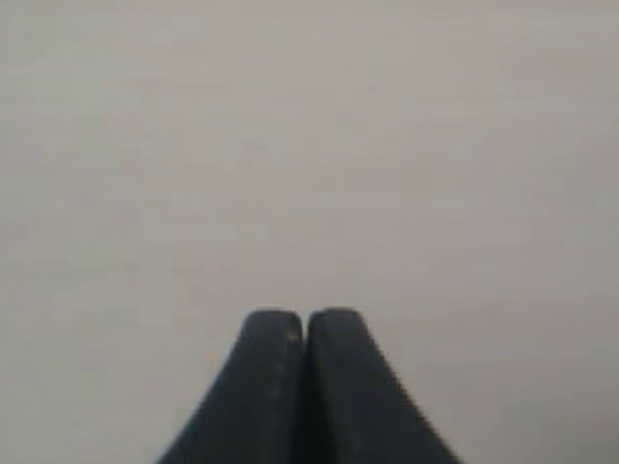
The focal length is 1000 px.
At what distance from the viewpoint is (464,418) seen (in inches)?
14.97

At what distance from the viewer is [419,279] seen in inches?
17.38

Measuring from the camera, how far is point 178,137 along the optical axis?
20.78 inches

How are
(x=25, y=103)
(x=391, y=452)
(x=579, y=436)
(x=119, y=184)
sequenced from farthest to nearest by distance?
1. (x=25, y=103)
2. (x=119, y=184)
3. (x=579, y=436)
4. (x=391, y=452)

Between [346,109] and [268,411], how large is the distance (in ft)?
1.542

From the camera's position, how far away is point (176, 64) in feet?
1.944

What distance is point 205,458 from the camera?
8.6 centimetres

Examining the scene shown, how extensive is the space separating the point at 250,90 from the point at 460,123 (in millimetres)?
121

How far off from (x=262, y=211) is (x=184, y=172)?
0.167ft

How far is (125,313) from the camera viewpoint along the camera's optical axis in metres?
0.417

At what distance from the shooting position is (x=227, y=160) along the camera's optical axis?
511 millimetres

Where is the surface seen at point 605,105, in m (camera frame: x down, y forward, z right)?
(-0.072, 0.569, 0.168)

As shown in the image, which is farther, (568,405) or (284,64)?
(284,64)

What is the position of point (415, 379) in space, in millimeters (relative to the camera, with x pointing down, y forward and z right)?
(55, 395, 40)

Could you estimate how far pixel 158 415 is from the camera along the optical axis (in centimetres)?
37.6

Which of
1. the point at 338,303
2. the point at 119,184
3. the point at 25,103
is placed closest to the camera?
the point at 338,303

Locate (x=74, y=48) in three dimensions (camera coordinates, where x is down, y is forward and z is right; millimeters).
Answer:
(-112, 605, -144)

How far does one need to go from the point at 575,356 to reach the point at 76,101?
0.986ft

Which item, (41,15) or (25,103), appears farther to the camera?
(41,15)

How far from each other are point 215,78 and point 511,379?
26.8cm

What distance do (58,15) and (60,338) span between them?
0.305 meters

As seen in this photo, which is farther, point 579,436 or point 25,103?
point 25,103

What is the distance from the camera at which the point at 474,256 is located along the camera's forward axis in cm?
45.4
